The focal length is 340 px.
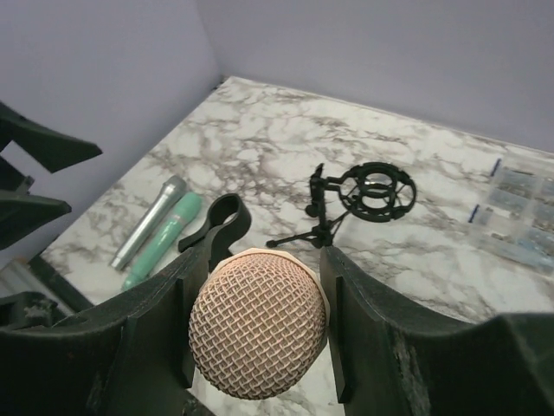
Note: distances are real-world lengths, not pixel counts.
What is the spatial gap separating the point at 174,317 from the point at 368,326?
0.184 feet

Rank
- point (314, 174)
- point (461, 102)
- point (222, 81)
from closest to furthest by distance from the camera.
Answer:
1. point (314, 174)
2. point (461, 102)
3. point (222, 81)

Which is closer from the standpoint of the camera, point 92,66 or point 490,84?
point 490,84

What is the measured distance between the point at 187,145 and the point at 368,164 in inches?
21.94

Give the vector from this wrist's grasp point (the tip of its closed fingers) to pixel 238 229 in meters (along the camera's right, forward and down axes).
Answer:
(-0.044, 0.269, 0.004)

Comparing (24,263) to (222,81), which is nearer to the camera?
(24,263)

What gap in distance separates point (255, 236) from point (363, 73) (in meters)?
0.45

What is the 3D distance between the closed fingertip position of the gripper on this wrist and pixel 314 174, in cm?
34.2

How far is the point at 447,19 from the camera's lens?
1.935ft

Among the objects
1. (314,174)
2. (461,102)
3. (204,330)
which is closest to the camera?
(204,330)

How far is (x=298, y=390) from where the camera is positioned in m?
0.50

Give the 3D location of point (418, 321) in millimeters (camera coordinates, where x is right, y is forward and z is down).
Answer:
(28, 68, 22)

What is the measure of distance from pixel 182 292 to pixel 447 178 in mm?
669

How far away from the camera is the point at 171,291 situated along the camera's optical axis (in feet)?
0.32

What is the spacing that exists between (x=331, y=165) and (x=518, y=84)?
37.0 cm

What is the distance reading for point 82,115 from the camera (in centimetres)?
77.0

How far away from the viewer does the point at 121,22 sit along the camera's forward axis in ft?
2.51

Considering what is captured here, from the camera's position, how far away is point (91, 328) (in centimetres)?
6.4

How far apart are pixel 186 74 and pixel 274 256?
0.97m

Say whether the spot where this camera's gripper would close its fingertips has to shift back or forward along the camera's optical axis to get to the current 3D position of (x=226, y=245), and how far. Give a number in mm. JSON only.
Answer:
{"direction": "forward", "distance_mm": 270}

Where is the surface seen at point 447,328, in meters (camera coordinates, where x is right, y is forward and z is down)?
(0.032, 0.063, 0.022)

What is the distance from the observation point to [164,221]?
73.8 centimetres

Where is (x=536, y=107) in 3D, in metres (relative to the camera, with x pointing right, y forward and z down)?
(0.470, 0.614, -0.188)

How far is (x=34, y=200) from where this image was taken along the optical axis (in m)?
0.30

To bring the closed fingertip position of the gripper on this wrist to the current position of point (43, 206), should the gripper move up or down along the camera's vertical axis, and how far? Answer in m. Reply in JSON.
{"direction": "up", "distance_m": 0.022}

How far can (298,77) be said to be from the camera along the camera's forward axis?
900 mm

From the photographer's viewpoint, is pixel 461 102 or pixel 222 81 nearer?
pixel 461 102
